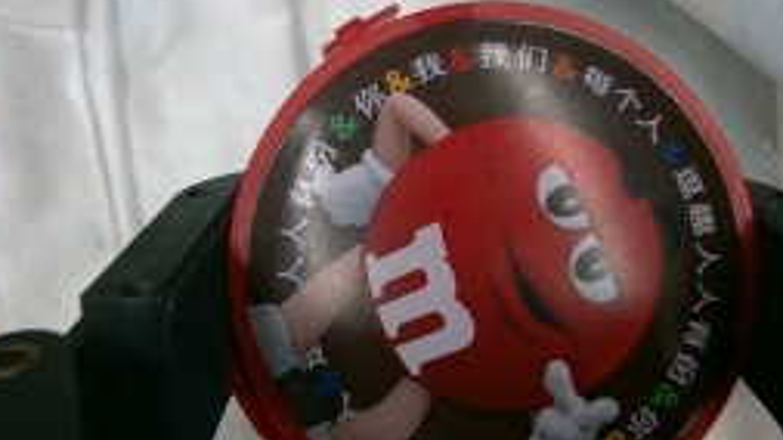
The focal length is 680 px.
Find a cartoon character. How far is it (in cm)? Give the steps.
Pixel: (506, 289)
Endpoints: (410, 434), (515, 119)
Size in the image = sqrt((515 - 410)^2 + (434 - 119)^2) = 332 px
True size ≈ 3.9 cm
Distance from the camera = focal length * true size / size in the image = 680 * 3.9 / 332 = 8.0 cm
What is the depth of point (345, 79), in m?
0.078
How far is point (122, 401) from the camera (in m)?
0.066
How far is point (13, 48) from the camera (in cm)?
16.5
